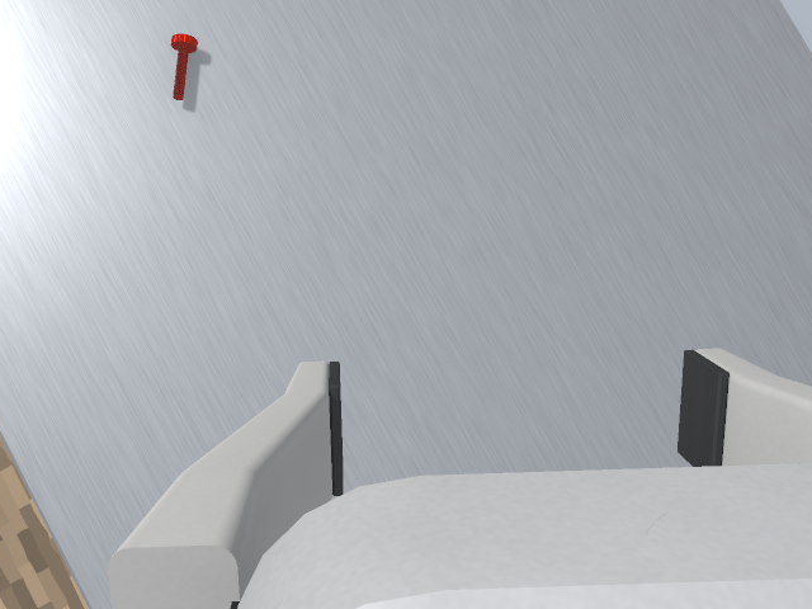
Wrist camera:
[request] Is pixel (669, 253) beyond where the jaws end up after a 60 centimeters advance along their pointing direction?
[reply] no
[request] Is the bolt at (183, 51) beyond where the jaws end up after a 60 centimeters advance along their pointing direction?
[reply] no
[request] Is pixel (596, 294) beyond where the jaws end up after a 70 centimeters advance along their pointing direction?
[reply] no
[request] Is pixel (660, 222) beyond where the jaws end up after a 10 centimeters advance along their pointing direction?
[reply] yes
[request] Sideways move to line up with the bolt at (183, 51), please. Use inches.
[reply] 4.8 inches to the left
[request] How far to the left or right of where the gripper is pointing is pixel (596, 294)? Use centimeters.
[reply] 11.4 centimeters to the right
